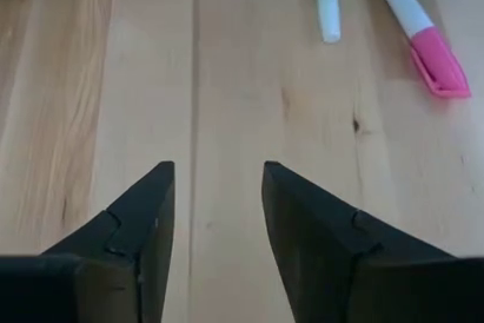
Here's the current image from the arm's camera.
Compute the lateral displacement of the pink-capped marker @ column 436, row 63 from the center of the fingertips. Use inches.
Close to 4.3 inches right.

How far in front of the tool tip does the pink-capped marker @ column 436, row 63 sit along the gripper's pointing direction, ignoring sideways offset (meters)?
0.083 meters ahead.

